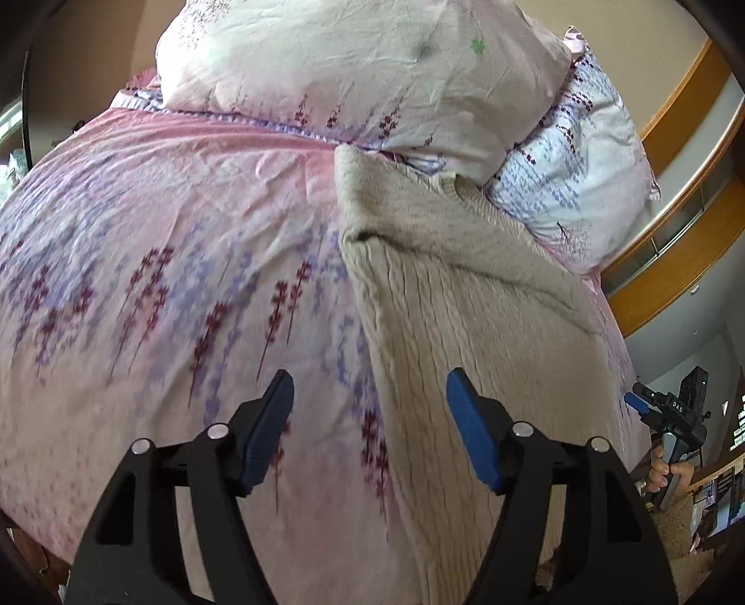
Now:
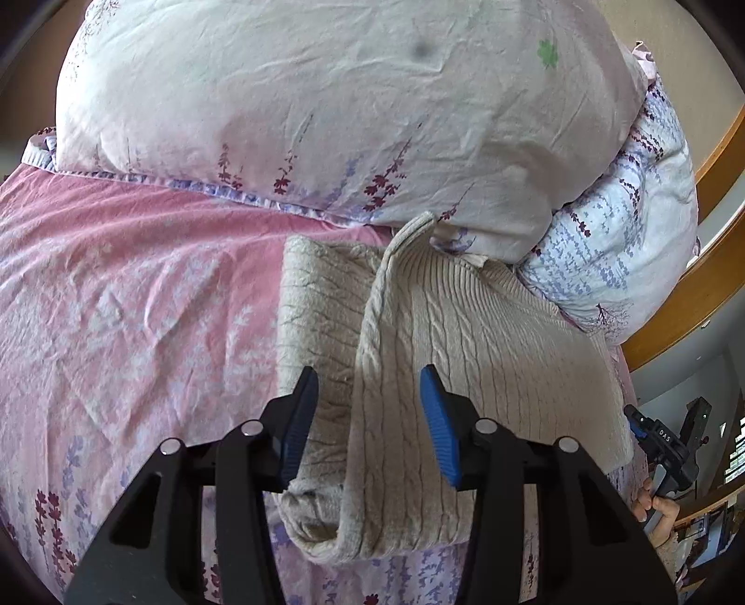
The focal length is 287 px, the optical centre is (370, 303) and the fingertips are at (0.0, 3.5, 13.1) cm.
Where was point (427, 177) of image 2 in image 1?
[413, 117]
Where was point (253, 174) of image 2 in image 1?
[316, 114]
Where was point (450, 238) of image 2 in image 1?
[431, 159]
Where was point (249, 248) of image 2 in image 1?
[313, 153]
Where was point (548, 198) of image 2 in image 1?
[497, 136]
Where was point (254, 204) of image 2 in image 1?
[309, 137]
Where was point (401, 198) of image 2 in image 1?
[399, 131]
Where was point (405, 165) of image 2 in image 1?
[401, 111]
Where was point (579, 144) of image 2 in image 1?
[509, 98]
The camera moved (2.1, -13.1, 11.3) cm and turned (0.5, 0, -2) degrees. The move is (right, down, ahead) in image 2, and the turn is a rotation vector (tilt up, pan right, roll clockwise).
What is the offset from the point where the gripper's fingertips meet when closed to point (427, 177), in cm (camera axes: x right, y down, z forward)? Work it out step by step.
Match in image 1: (413, 117)
Lens distortion: too large to triangulate
Depth by eye ~ 17.1 cm
Right of the camera ~ 3.7 cm
Down from the camera ~ -8.2 cm
Offset = (right, down, depth) - fingertips = (3.7, -8.2, 17.1) - (0.0, 3.5, 13.1) = (3.7, -11.7, 4.0) cm
Would closing now pinch that exact spot? no
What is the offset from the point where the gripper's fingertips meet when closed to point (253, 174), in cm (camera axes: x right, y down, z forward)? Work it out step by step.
Match in image 1: (316, 114)
Lens distortion: large, but it has little effect on this depth
Without the rotation = (316, 114) rotated by (-0.5, 0, 2) degrees = (323, 116)
Parallax in x = 323 - 253 = 70 px
Pixels from centre = 323 - 370 = -47 px
Depth = (focal length * move right - pixels from centre * move ahead) / parallax = (287 * 2.1 - (-47) * 11.3) / 70 = (602.7 - (-531.1)) / 70 = 1133.8 / 70 = 16.2 cm
Right of the camera ~ -7.6 cm
Down from the camera ~ -8.5 cm
Offset = (right, down, depth) - fingertips = (-7.6, -8.5, 16.2) - (0.0, 3.5, 13.1) = (-7.6, -12.0, 3.1) cm
Would closing now pinch that exact spot? no
